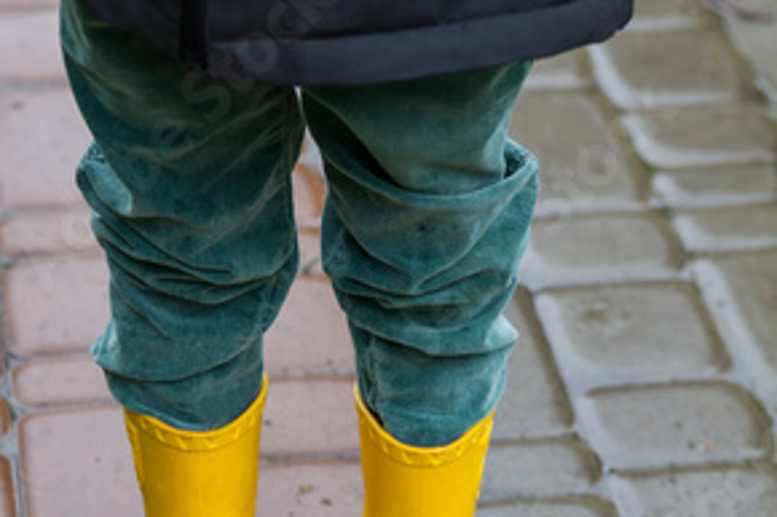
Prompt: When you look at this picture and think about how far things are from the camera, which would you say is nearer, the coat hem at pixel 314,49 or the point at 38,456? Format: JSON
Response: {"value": "coat hem at pixel 314,49"}

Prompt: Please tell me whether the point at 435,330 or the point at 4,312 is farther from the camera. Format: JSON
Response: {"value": "point at 4,312"}

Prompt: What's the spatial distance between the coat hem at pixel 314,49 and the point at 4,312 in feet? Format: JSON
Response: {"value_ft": 2.2}

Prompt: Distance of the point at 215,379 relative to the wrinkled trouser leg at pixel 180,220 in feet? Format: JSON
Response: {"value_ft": 0.4}

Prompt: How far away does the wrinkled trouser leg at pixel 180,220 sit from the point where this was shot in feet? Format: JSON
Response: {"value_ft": 3.8}

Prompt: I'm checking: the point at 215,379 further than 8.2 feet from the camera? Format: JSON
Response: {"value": false}

